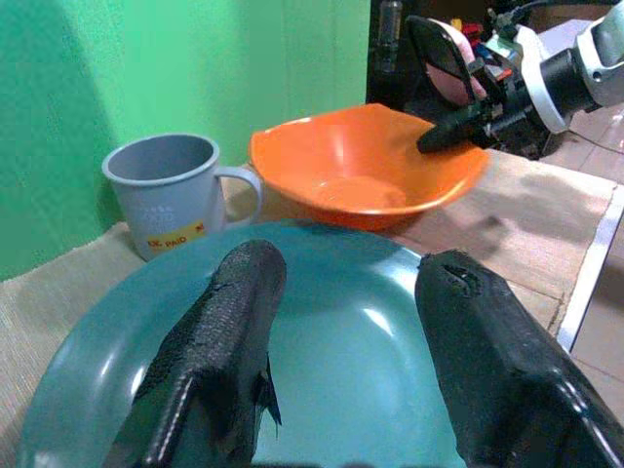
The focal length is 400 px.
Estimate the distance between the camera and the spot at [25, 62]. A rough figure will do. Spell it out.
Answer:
twenty-seven centimetres
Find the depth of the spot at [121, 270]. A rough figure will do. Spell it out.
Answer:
thirty-one centimetres
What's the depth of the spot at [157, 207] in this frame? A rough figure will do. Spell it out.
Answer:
twenty-eight centimetres
